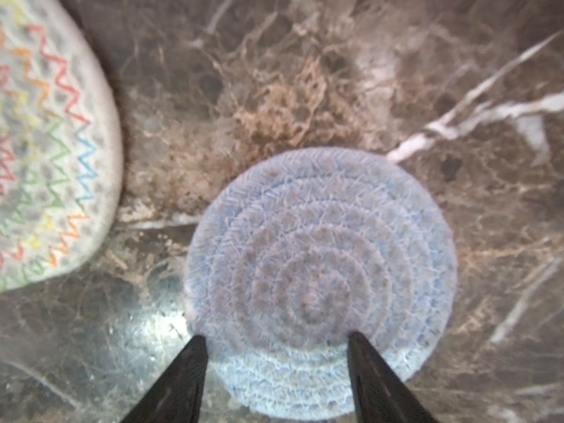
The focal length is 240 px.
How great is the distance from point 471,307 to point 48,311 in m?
0.174

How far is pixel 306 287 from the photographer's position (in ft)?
0.290

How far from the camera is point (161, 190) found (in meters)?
0.083

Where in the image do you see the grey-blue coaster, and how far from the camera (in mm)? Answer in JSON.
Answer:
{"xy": [320, 256], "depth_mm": 85}

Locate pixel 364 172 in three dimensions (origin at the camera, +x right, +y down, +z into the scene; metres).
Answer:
(0.027, -0.012, 0.079)

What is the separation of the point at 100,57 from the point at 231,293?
0.277 ft

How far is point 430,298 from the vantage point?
0.306 feet

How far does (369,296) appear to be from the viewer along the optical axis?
0.298 feet

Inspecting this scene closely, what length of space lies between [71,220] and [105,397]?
0.080 meters

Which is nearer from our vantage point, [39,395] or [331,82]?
[331,82]

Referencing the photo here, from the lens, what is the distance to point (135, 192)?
8.3 cm

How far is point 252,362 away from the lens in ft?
0.318

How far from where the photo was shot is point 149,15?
7.0cm

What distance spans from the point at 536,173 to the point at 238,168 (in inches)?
4.26

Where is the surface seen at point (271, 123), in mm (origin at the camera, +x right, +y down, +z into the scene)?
(-4, -27, 79)

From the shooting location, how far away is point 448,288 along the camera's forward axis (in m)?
0.093
